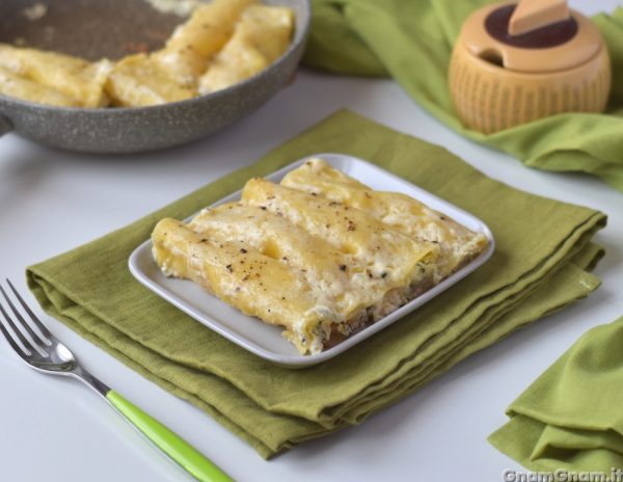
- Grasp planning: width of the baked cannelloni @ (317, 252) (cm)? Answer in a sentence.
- The real width of the baked cannelloni @ (317, 252) is roughly 10.9 centimetres.
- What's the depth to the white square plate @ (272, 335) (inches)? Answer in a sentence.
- The camera is separated from the white square plate @ (272, 335) by 32.4 inches.
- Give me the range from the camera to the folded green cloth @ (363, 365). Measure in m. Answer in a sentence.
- From the viewpoint of this photo, the folded green cloth @ (363, 365) is 0.806 metres away.
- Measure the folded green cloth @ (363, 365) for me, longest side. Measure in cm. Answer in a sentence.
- The overall length of the folded green cloth @ (363, 365) works out to 31.0 centimetres.
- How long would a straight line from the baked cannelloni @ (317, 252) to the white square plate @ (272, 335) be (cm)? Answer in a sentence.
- Measured point to point, the baked cannelloni @ (317, 252) and the white square plate @ (272, 335) are 5.3 centimetres apart.
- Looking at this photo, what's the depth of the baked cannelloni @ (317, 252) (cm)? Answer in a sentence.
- From the viewpoint of this photo, the baked cannelloni @ (317, 252) is 83.7 centimetres away.
